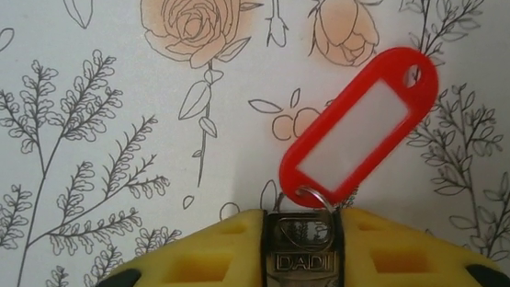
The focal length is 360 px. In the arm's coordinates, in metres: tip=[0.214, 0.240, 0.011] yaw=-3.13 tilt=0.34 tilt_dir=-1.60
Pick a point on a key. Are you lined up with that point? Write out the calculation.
Key: at (303, 268)
Where the gripper would land: (300, 221)
Gap right in the picture ~ 0.001 m
Gap up in the picture ~ -0.013 m
Picture right, in the arm's axes = (cos(yaw), sin(yaw)) = (cos(-3.13), sin(-3.13)) = (-1.000, -0.012)
Picture up, in the arm's axes = (-sin(yaw), cos(yaw)) = (0.012, -1.000)
Move = gap right * picture right + gap up * picture up = 0.001 * (-1.000, -0.012) + (-0.013) * (0.012, -1.000) = (-0.001, 0.013) m
Goal = tip + move = (0.214, 0.240) + (-0.001, 0.013) = (0.213, 0.253) m
Length of the move = sqrt((-0.001)**2 + 0.013**2) = 0.013 m
Lined up (within 0.02 m)? 0.013 < 0.02, so yes
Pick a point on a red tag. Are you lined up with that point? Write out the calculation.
Red tag: at (363, 133)
Where the gripper would land: (300, 221)
Gap right in the picture ~ 0.016 m
Gap up in the picture ~ 0.024 m
Picture right, in the arm's axes = (cos(yaw), sin(yaw)) = (cos(-3.13), sin(-3.13)) = (-1.000, -0.012)
Picture up, in the arm's axes = (-sin(yaw), cos(yaw)) = (0.012, -1.000)
Move = gap right * picture right + gap up * picture up = 0.016 * (-1.000, -0.012) + 0.024 * (0.012, -1.000) = (-0.016, -0.024) m
Goal = tip + move = (0.214, 0.240) + (-0.016, -0.024) = (0.198, 0.216) m
Length of the move = sqrt((-0.016)**2 + (-0.024)**2) = 0.029 m
Lined up (within 0.02 m)? 0.029 >= 0.02, so no
